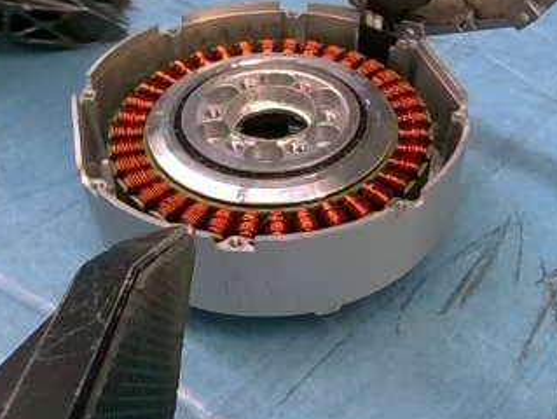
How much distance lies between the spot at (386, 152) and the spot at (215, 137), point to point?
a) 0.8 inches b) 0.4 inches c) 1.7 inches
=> c
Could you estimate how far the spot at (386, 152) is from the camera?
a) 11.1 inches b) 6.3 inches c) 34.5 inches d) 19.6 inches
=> b
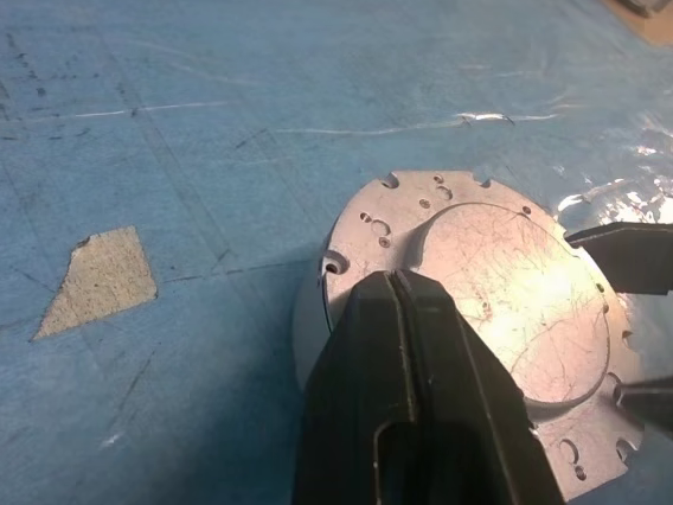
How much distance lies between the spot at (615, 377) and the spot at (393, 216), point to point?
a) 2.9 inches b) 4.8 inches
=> a
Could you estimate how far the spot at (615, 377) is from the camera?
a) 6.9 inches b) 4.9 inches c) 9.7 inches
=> b
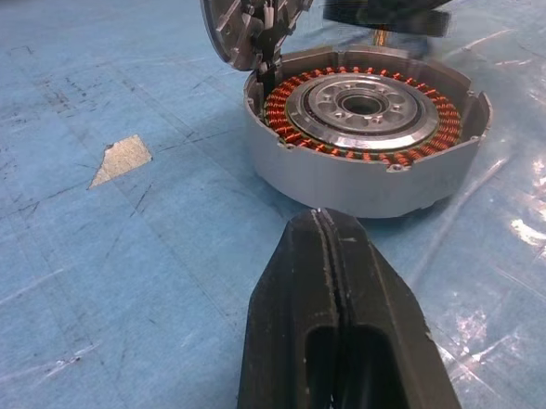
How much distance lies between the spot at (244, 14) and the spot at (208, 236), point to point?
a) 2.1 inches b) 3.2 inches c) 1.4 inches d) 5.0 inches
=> b
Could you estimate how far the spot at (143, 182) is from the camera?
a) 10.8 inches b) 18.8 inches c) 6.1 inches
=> c
